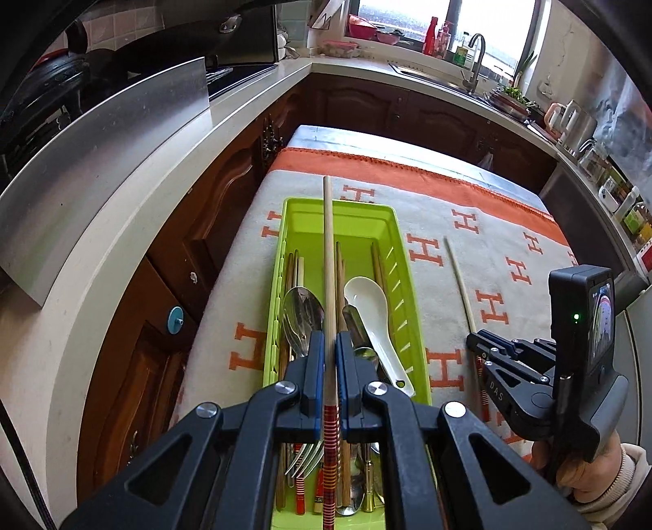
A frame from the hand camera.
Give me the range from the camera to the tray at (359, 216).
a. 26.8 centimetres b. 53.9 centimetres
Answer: a
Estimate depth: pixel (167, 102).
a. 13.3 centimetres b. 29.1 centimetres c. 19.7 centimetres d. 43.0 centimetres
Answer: c
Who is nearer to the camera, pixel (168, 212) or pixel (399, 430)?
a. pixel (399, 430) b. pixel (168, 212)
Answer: a
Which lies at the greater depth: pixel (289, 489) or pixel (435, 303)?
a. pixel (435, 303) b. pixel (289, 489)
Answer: a
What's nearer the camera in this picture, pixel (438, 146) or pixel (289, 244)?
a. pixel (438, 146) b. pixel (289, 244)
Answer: b
